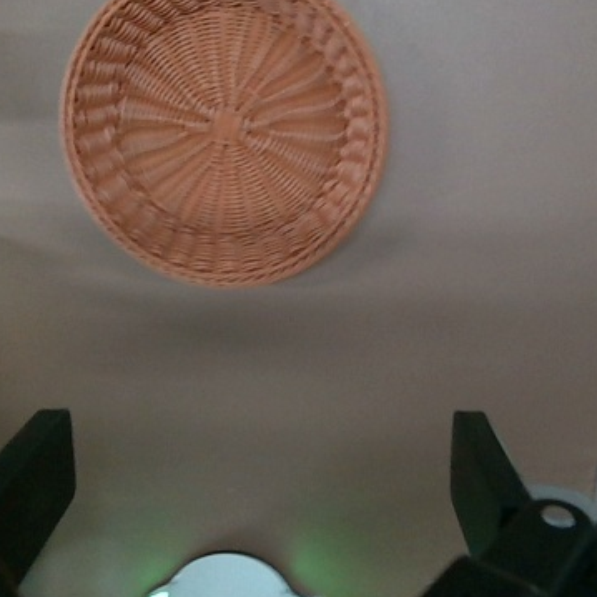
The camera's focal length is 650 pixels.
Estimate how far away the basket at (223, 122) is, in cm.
58.0
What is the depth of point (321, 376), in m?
0.68
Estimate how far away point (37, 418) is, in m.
0.14
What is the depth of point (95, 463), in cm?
71.1
